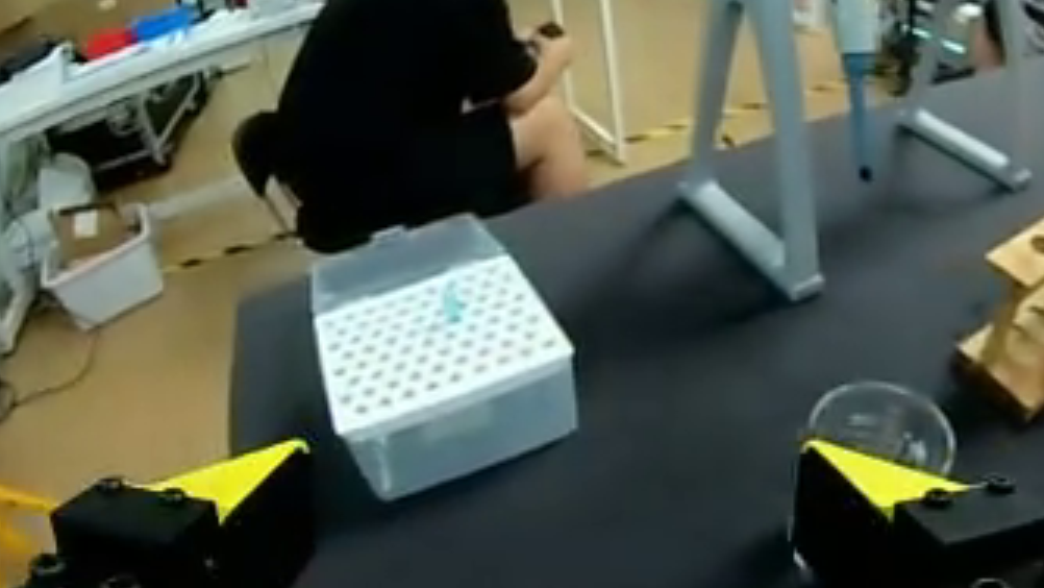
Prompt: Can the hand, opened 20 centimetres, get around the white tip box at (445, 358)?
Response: yes

